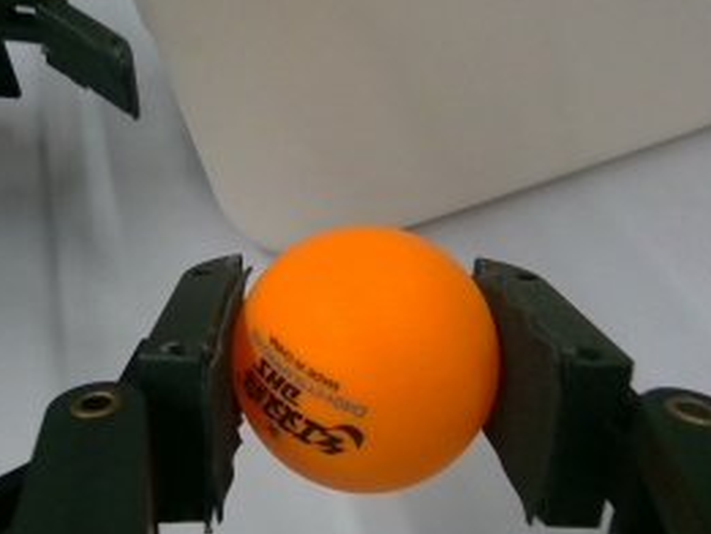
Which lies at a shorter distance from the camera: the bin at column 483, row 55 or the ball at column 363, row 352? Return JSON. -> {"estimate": "ball"}
